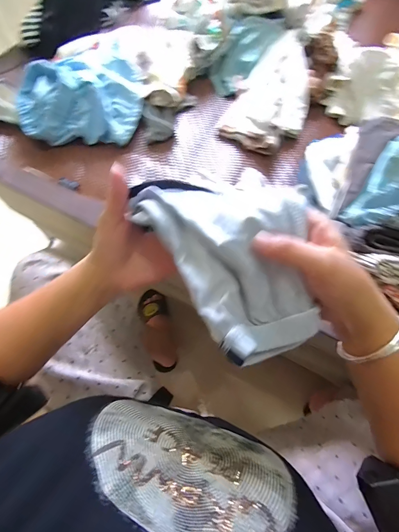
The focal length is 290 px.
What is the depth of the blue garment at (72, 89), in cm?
56.0
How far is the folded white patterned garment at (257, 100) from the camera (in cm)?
59.9
